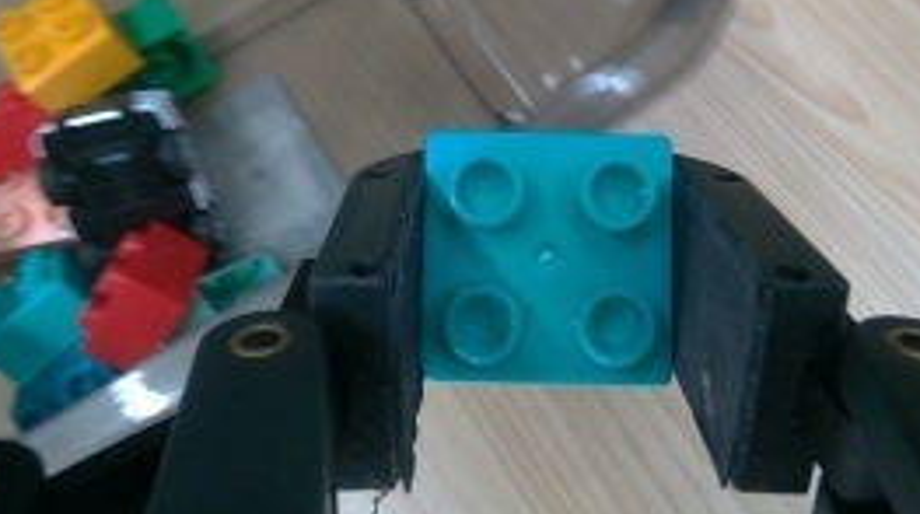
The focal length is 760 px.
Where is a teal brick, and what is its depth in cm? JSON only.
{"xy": [547, 243], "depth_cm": 10.3}
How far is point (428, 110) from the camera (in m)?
0.28
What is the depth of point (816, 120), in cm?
27.8
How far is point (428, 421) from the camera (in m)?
0.25
